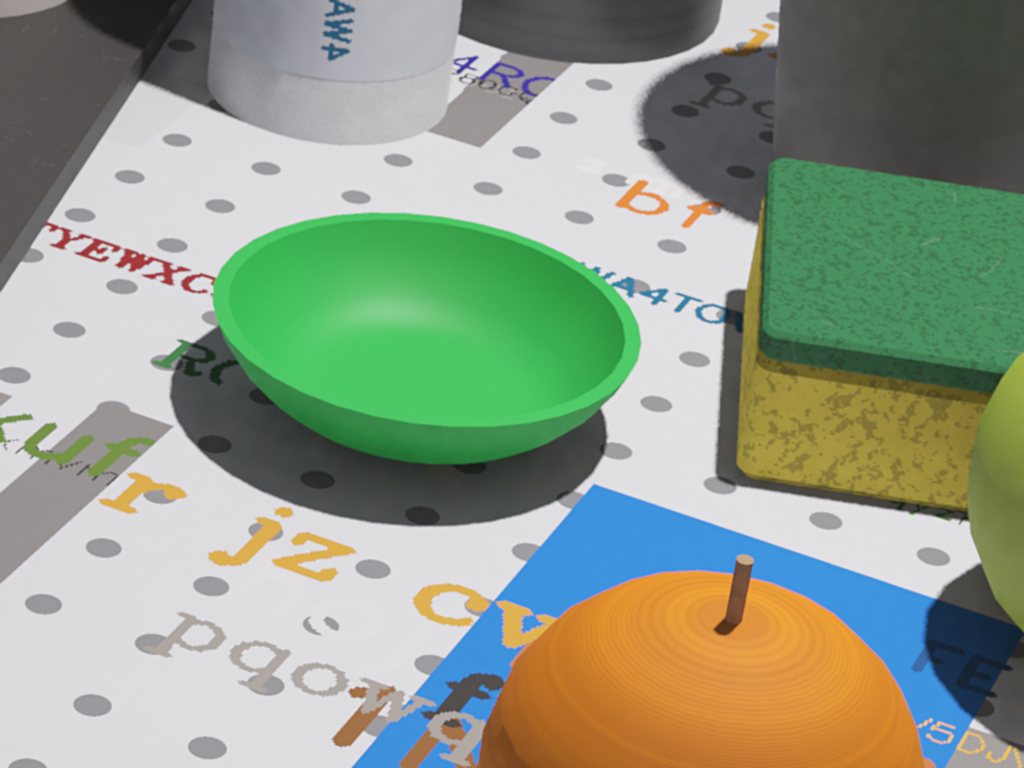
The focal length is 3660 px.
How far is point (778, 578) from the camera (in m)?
0.645
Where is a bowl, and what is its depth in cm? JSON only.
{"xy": [424, 334], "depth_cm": 69.5}
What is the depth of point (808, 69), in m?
0.748
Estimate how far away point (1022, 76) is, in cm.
73.0
